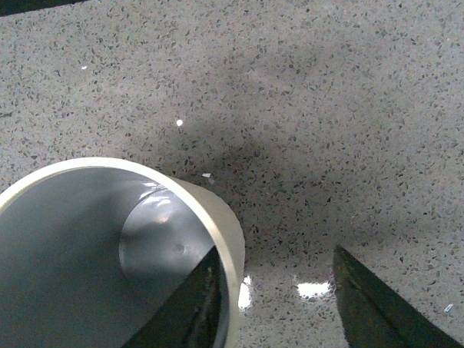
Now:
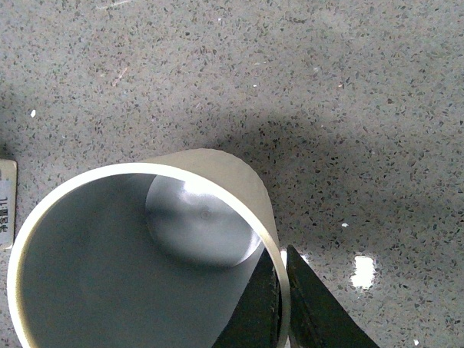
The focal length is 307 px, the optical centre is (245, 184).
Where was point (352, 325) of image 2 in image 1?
on the gripper
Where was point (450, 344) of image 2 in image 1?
out of view
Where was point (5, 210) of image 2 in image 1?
out of view
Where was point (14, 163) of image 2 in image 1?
out of view
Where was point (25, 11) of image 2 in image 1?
out of view
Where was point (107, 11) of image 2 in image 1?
out of view
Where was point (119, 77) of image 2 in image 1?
out of view
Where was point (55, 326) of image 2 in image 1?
on the gripper
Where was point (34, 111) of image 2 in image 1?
out of view
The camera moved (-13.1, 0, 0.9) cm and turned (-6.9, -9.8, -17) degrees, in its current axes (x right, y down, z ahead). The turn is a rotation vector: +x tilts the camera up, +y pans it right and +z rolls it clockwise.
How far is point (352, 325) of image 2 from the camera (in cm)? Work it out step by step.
In image 1: it moves with the camera, so can't triangulate
Depth by eye ≈ 6.6 cm
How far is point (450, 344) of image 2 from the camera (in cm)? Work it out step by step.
In image 1: out of view, so can't triangulate
Depth by eye ≈ 17.7 cm
